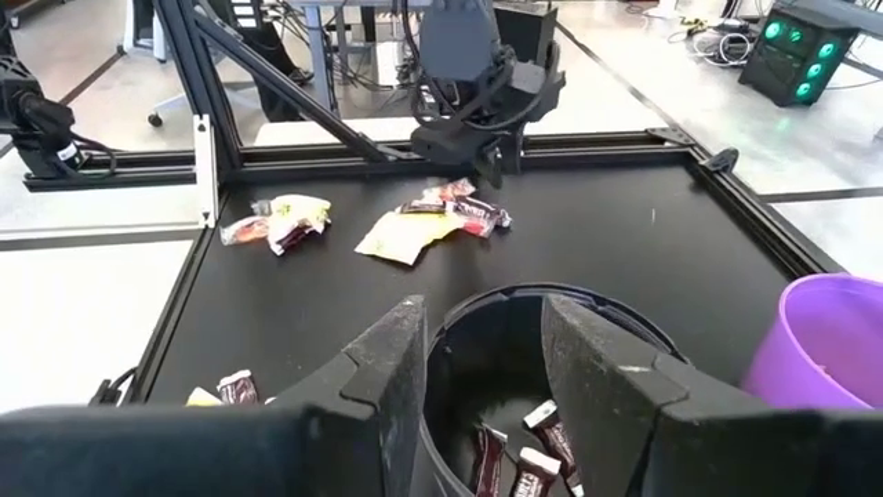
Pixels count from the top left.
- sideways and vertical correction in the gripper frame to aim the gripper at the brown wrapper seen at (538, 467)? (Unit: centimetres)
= 6.5 right, 22.4 down
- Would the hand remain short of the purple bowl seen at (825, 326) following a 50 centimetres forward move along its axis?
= no
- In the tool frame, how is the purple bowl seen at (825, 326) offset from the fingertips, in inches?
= 13.2 right, 6.0 down, 9.9 forward
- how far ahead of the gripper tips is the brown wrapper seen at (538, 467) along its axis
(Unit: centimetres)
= 16.5
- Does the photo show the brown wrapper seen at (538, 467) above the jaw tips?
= no
